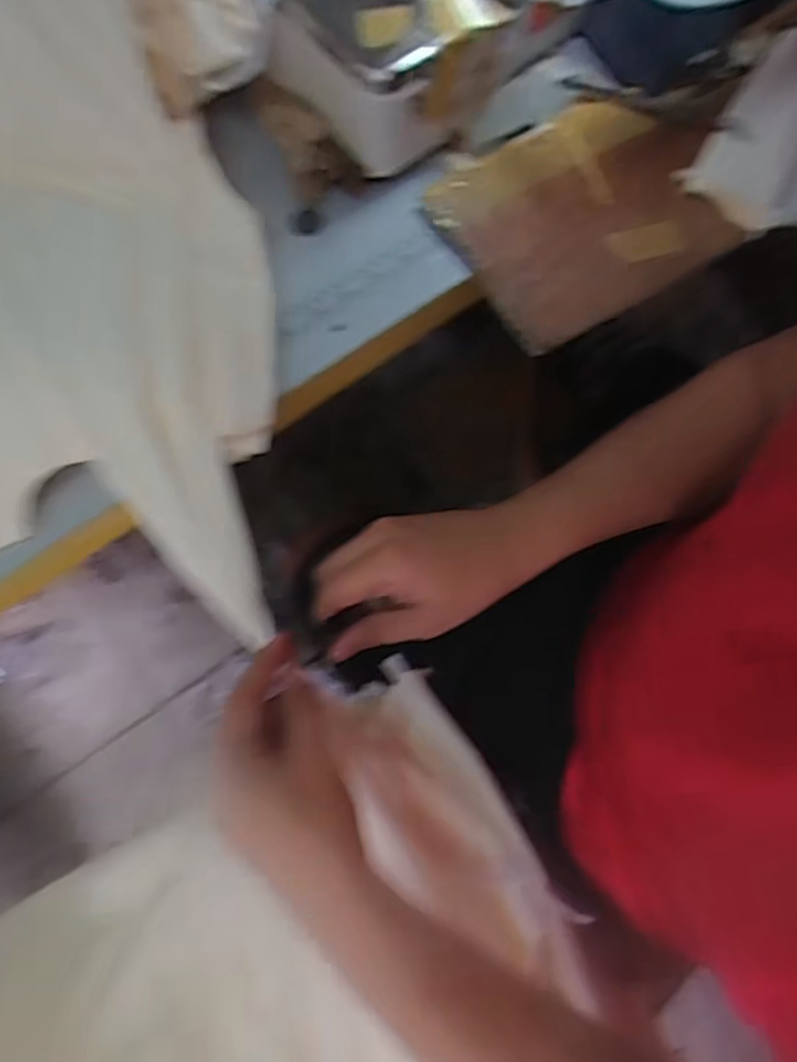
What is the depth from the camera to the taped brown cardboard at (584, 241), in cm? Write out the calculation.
Edges: (460, 254), (708, 130)
Actual size across the view ~ 20.1 cm
Apparent size = sqrt((708 - 460)**2 + (254 - 130)**2) = 277 px
Focal length ~ 690 px
Distance = focal length * actual size / apparent size = 690 * 20.1 / 277 = 50.1 cm
